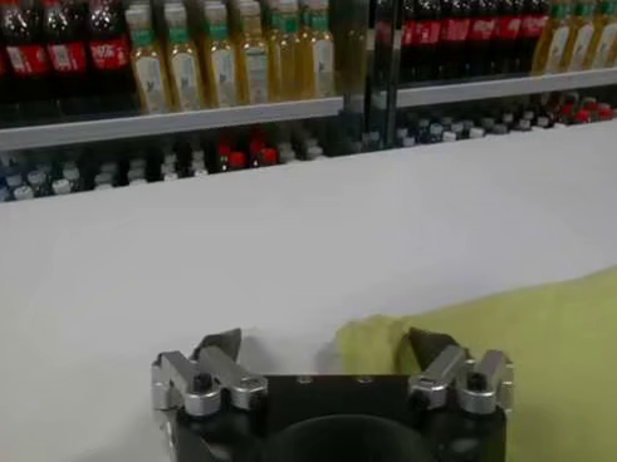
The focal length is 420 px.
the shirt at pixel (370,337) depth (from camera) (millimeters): 219
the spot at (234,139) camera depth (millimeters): 1040
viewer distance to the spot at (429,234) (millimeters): 316
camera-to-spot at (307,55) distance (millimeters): 890
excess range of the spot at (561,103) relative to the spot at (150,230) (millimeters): 933
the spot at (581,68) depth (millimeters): 1102
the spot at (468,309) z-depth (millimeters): 243
